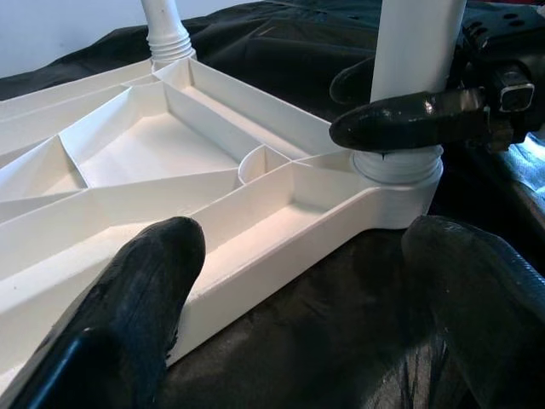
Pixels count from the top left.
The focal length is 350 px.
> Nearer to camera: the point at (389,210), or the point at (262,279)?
The point at (262,279) is nearer the lens.
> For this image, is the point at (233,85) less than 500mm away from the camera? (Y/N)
Y.
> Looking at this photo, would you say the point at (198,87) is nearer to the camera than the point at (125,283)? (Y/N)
N.
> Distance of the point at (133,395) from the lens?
Maybe 62mm.
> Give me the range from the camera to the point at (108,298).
The camera is 61mm from the point at (108,298).
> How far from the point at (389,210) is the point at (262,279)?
About 81mm apart.
